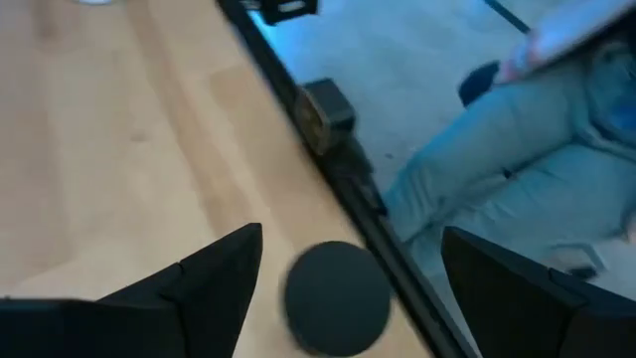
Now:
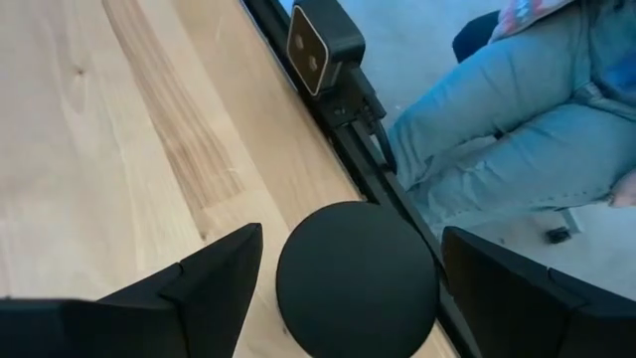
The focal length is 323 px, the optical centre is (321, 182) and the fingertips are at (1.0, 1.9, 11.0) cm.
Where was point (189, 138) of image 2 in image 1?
[219, 190]
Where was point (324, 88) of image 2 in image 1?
[326, 149]
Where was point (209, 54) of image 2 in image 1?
[237, 122]
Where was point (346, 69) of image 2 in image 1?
[342, 135]
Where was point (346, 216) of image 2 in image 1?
[340, 250]
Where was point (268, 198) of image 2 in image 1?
[281, 236]
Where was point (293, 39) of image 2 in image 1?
[301, 112]
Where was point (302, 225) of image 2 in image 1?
[306, 255]
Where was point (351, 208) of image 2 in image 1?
[344, 246]
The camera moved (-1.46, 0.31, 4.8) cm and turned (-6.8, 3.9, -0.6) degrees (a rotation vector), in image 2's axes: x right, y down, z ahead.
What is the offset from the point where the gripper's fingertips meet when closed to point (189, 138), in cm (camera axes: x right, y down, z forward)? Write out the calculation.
In image 1: (219, 190)
Lens distortion: small
Corrected for the turn = (219, 190) rotated by (6.8, -3.9, 0.6) degrees = (194, 150)
Shift in y = 150 - 138 = 12 px
Pixels from centre = 150 - 182 = -32 px
Depth = (focal length · move down - pixels from centre · move ahead) / shift = (323 · 0.31 - (-32) · 4.8) / 12 = (100.13 - (-153.6)) / 12 = 253.73 / 12 = 21.1 cm
Right of the camera = (x - centre x) · depth / focal length = (189 - 321) · 21.1 / 323 = -8.6 cm
Down from the camera = (y - centre y) · depth / focal length = (138 - 182) · 21.1 / 323 = -2.9 cm
From the fingertips = (right, down, depth) - fingertips = (-8.6, -2.9, 21.1) - (1.0, 1.9, 11.0) = (-9.6, -4.8, 10.1) cm
Between the fingers? no
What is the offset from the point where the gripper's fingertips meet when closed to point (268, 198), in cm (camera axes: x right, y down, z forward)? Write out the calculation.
In image 1: (281, 236)
Lens distortion: small
Corrected for the turn = (281, 236) rotated by (6.8, -3.9, 0.6) degrees = (259, 197)
Shift in x = 259 - 268 = -9 px, too small to triangulate
Depth by eye ≈ 19.8 cm
Right of the camera = (x - centre x) · depth / focal length = (268 - 321) · 19.8 / 323 = -3.2 cm
Down from the camera = (y - centre y) · depth / focal length = (198 - 182) · 19.8 / 323 = 1.0 cm
From the fingertips = (right, down, depth) - fingertips = (-3.2, 1.0, 19.8) - (1.0, 1.9, 11.0) = (-4.2, -0.9, 8.8) cm
Between the fingers? no
